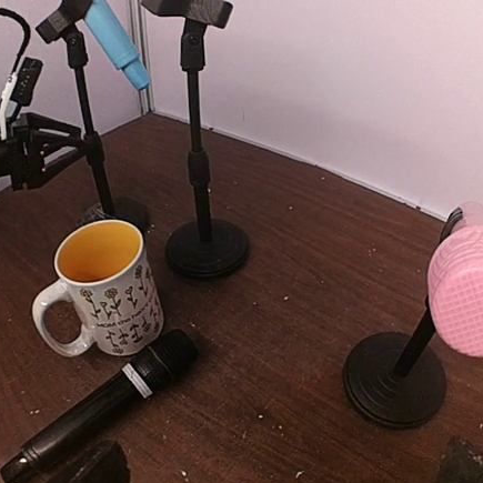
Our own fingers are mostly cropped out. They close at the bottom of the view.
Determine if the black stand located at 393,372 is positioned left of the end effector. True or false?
false
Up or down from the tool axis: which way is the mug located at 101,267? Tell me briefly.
Move down.
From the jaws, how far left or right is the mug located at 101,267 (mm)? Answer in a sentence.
Centering the tool tip on the mug located at 101,267 calls for a sideways translation of 186 mm left.
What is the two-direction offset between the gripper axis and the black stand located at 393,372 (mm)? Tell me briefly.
Shift 114 mm right and 154 mm down.
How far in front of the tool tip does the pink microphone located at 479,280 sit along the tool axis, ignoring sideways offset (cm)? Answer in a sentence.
The remaining forward travel before the fingers are even with the pink microphone located at 479,280 is 3.7 cm.
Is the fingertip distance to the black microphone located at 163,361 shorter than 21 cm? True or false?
false
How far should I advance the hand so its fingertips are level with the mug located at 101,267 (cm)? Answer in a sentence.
The gripper's remaining advance to be level with the mug located at 101,267 is 27.1 cm.
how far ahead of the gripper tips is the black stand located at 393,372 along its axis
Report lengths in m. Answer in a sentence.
Along the tool axis, the black stand located at 393,372 sits beyond the tool tip by 0.218 m.
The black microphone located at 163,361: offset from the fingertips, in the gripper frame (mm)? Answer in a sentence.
The gripper should go 106 mm left, 127 mm down and 202 mm forward.
